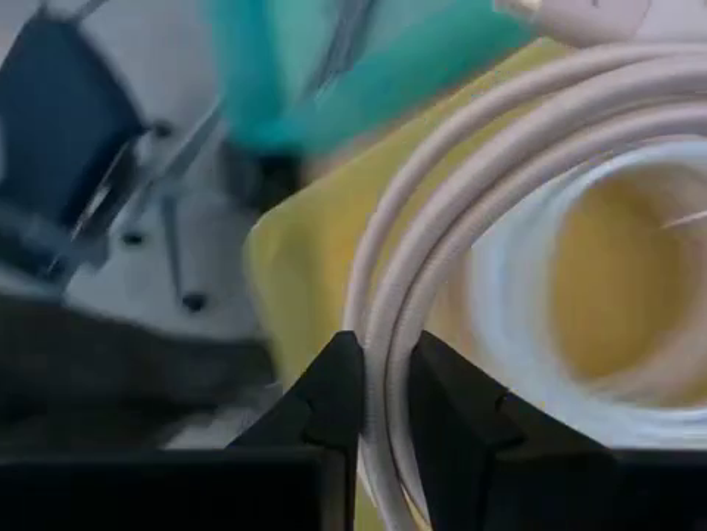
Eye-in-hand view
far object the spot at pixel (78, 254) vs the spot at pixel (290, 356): the spot at pixel (78, 254)
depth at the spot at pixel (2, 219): 0.778 m
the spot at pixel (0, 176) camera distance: 0.641 m
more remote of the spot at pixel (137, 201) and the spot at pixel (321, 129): the spot at pixel (137, 201)
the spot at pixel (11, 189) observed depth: 1.009 m
